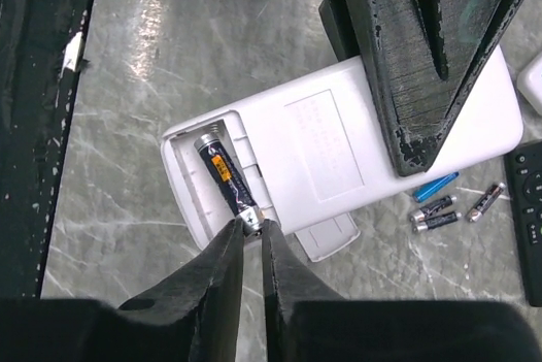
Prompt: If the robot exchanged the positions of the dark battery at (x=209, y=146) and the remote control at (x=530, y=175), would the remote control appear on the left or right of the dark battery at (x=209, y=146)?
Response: Left

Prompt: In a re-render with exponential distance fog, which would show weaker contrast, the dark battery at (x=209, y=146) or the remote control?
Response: The remote control

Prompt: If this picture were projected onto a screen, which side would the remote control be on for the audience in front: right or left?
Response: Right

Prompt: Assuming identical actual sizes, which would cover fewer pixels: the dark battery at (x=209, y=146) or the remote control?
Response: The remote control

